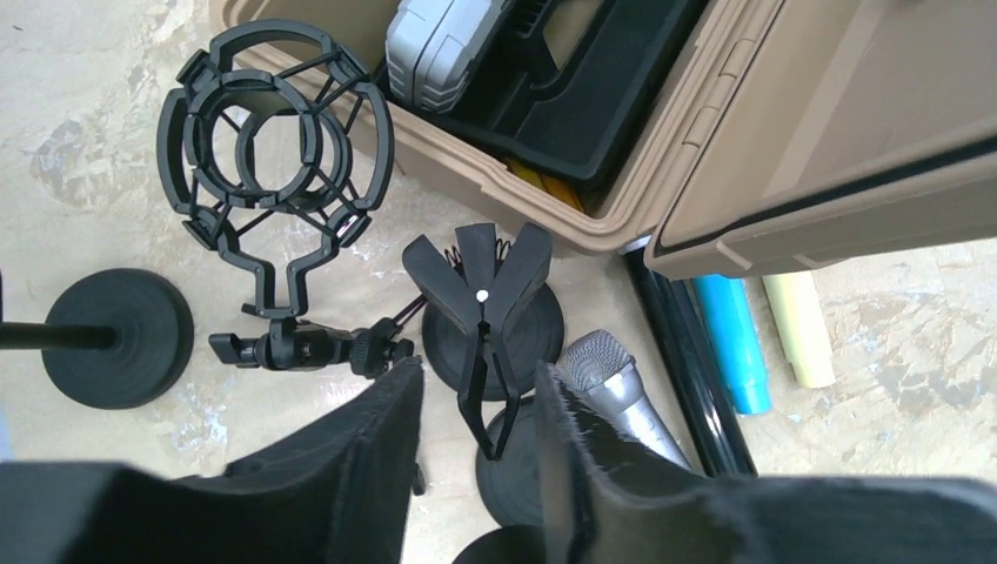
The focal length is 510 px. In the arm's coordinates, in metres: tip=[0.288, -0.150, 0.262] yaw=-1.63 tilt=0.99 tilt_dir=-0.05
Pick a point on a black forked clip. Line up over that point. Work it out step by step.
Black forked clip: at (482, 299)
Where the gripper would land: (481, 368)
Error right in the picture ≈ 0.001 m
Error up in the picture ≈ 0.022 m
Picture right, in the arm's axes = (cos(yaw), sin(yaw)) = (cos(-1.63), sin(-1.63)) = (-0.059, -0.998)
Picture up, in the arm's axes = (-sin(yaw), cos(yaw)) = (0.998, -0.059)
Move = error right × picture right + error up × picture up = 0.001 × (-0.059, -0.998) + 0.022 × (0.998, -0.059) = (0.022, -0.002) m
Goal = tip + move = (0.288, -0.150) + (0.022, -0.002) = (0.310, -0.152) m
Length of the move = √(0.022² + (-0.002)²) = 0.022 m
Lined up already (within 0.02 m)? 0.022 ≥ 0.02, so no
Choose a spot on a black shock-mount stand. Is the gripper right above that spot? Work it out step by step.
Black shock-mount stand: at (302, 346)
Where the gripper would land: (481, 368)
Error right in the picture ≈ -0.078 m
Error up in the picture ≈ 0.008 m
Picture right, in the arm's axes = (cos(yaw), sin(yaw)) = (cos(-1.63), sin(-1.63)) = (-0.059, -0.998)
Picture up, in the arm's axes = (-sin(yaw), cos(yaw)) = (0.998, -0.059)
Move = error right × picture right + error up × picture up = -0.078 × (-0.059, -0.998) + 0.008 × (0.998, -0.059) = (0.013, 0.077) m
Goal = tip + move = (0.288, -0.150) + (0.013, 0.077) = (0.301, -0.073) m
Length of the move = √(0.013² + 0.077²) = 0.078 m
Lined up (within 0.02 m)? 0.078 ≥ 0.02, so no
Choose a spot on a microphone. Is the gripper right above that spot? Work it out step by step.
Microphone: at (596, 364)
Where the gripper would land: (481, 368)
Error right in the picture ≈ 0.070 m
Error up in the picture ≈ 0.000 m
Picture right, in the arm's axes = (cos(yaw), sin(yaw)) = (cos(-1.63), sin(-1.63)) = (-0.059, -0.998)
Picture up, in the arm's axes = (-sin(yaw), cos(yaw)) = (0.998, -0.059)
Move = error right × picture right + error up × picture up = 0.070 × (-0.059, -0.998) + 0.000 × (0.998, -0.059) = (-0.004, -0.070) m
Goal = tip + move = (0.288, -0.150) + (-0.004, -0.070) = (0.284, -0.220) m
Length of the move = √((-0.004)² + (-0.070)²) = 0.070 m
Lined up (within 0.02 m)? 0.070 ≥ 0.02, so no
